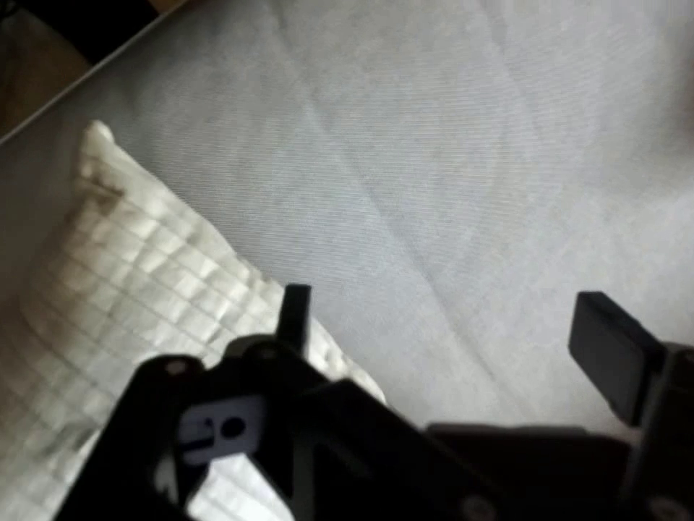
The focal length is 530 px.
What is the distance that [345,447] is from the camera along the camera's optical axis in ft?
0.278

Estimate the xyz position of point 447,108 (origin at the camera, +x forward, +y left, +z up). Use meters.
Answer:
(0.369, -0.070, 0.105)

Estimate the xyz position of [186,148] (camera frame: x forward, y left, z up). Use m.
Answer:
(0.328, 0.100, 0.069)

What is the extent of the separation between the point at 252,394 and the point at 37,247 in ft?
0.918

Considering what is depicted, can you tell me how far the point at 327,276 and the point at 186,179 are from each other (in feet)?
0.371

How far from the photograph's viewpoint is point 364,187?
0.365 m

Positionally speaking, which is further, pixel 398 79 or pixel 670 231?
pixel 670 231

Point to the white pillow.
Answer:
(91,341)

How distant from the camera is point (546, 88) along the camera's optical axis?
38.6 cm

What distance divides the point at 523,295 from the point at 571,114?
5.48 inches

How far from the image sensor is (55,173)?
320mm

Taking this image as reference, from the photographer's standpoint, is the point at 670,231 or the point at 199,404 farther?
the point at 670,231

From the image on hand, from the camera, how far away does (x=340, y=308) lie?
14.84 inches

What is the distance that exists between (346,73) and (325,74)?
1.4cm

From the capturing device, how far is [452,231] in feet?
1.273

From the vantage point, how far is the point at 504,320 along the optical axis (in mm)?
418

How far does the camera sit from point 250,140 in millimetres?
336

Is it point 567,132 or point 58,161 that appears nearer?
point 58,161
